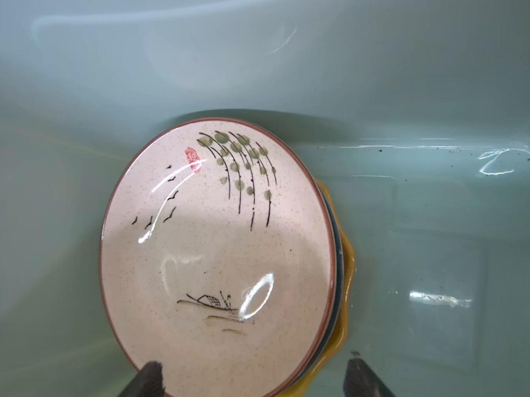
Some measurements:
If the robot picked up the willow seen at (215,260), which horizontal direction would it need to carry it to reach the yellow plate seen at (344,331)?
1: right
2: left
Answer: 1
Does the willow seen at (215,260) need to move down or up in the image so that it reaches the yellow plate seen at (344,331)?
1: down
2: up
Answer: 1
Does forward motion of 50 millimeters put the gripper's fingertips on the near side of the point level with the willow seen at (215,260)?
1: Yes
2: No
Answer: 1
